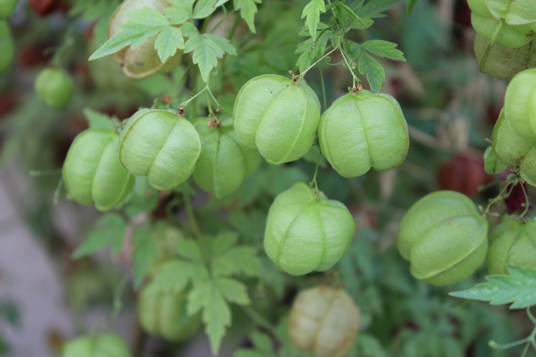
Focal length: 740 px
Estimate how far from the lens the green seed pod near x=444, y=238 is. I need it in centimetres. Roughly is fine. It's roughly 25 cm from the lens.
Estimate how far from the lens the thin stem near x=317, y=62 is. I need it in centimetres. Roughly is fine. It's roughly 23 cm from the lens.
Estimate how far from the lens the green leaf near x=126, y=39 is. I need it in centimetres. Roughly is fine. It's roughly 24 cm from the lens.
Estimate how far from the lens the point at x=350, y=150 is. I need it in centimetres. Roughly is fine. It's roughly 23 cm from the lens.
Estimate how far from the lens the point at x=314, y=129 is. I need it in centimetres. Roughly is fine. It's roughly 23 cm from the lens.
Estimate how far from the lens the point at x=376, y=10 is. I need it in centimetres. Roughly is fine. It's roughly 25 cm from the lens.
